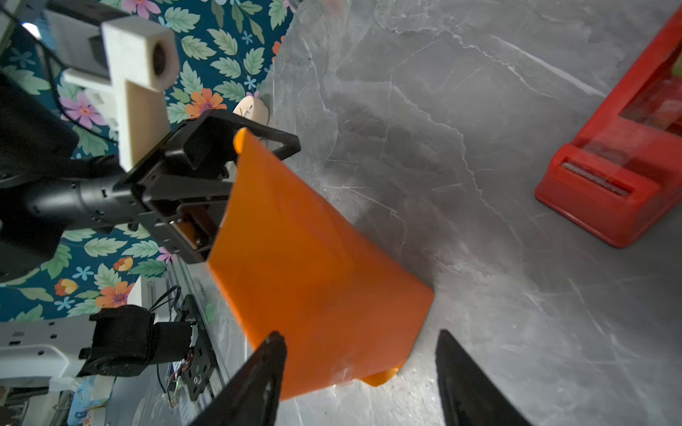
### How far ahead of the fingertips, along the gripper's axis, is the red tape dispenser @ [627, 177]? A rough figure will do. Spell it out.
five centimetres

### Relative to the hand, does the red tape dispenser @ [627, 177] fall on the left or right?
right

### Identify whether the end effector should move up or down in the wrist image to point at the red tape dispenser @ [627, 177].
up

